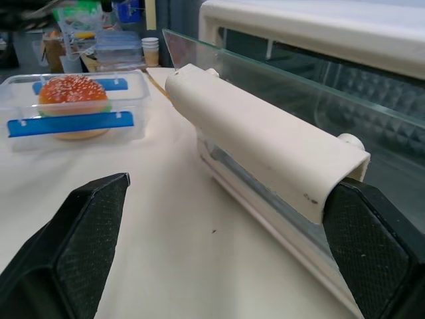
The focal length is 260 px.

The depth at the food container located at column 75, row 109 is 33 centimeters.
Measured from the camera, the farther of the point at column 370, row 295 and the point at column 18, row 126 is the point at column 18, row 126.
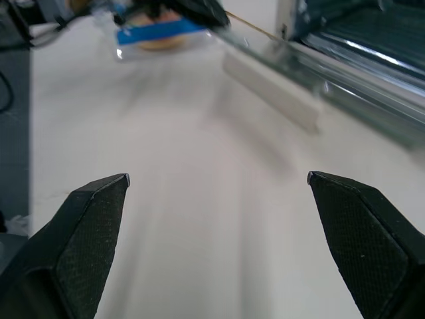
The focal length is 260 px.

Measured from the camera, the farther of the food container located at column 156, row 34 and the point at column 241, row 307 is the food container located at column 156, row 34.
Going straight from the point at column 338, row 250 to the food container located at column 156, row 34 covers 39 centimeters.
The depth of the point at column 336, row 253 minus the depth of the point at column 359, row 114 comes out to -19 centimeters.
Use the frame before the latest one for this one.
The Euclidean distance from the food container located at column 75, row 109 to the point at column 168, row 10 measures 72 centimeters.
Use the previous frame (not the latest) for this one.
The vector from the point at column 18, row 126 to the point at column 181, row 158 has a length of 20 centimeters.
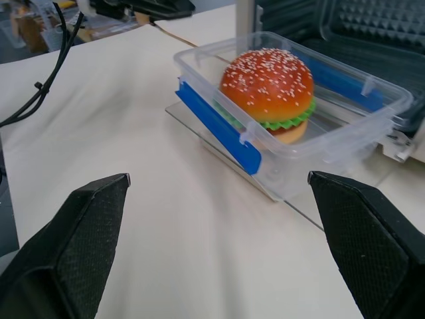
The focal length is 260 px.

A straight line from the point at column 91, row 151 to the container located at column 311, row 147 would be 26 centimeters long.
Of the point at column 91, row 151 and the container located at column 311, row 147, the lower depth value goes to the container located at column 311, row 147.
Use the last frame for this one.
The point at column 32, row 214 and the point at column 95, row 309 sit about 25 centimeters from each other.
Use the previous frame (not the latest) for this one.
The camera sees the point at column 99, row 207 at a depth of 8 centimeters.
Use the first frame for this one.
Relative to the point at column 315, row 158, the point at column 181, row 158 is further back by 26 centimeters.
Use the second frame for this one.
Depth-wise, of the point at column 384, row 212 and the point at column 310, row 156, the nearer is the point at column 384, row 212.
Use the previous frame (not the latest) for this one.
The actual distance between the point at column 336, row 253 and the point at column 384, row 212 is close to 2 centimeters.
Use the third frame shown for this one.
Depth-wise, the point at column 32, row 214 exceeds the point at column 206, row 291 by 7 centimeters.
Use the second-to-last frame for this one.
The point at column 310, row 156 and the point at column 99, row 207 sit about 21 centimeters from each other.
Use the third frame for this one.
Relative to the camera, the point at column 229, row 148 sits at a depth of 22 centimeters.
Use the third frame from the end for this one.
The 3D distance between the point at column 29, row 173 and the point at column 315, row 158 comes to 34 centimeters.
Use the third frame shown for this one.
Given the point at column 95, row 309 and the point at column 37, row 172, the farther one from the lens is the point at column 37, row 172.
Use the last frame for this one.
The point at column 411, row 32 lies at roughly 37 centimeters from the camera.
